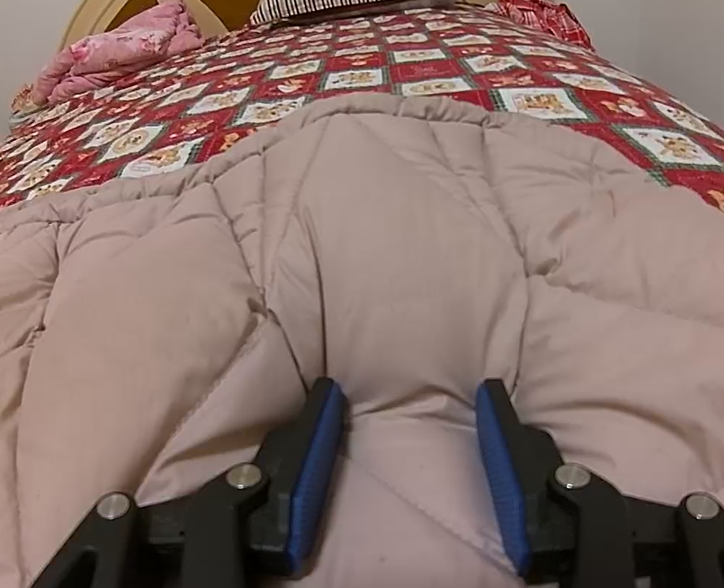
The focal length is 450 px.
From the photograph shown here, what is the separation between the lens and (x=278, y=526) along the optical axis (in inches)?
2.70

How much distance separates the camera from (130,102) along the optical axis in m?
0.715

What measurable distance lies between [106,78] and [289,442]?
56.07 inches

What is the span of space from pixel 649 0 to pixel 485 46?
1.335 metres

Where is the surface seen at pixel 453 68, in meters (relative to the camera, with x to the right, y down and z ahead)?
(0.114, -0.292, 0.514)

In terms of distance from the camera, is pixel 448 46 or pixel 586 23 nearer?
pixel 448 46

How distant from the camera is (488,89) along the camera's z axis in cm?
40.4

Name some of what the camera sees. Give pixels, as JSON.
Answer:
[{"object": "coat", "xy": [420, 235]}]

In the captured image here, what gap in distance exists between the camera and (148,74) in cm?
96.2

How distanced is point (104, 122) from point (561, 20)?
131.6 cm

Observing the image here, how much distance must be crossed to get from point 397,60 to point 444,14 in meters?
0.565

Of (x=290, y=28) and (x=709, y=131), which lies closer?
(x=709, y=131)

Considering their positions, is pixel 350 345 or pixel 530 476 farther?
pixel 350 345

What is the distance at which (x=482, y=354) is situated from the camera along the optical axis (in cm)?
11.9

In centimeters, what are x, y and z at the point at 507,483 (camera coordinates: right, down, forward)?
(2.7, 3.6, 7.6)

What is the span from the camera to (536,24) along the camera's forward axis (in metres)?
1.121

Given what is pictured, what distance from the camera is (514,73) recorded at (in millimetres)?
470

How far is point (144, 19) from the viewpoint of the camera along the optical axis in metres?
1.200
